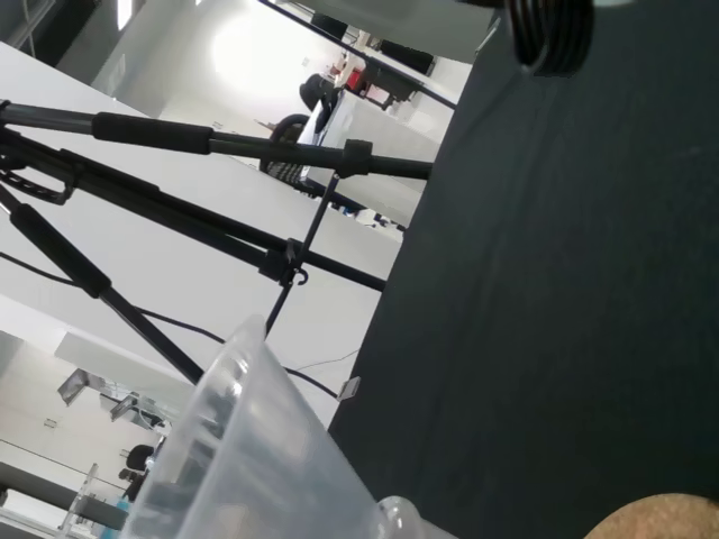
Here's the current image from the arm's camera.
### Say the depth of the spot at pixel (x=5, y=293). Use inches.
81.7 inches

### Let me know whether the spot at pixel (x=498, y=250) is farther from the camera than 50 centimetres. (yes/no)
no

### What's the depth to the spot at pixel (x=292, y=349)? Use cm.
216.6 centimetres

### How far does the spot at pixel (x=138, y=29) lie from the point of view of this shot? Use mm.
6306 millimetres

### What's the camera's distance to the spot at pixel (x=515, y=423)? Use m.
0.296 metres

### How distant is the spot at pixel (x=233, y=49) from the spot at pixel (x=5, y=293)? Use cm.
472.7 centimetres

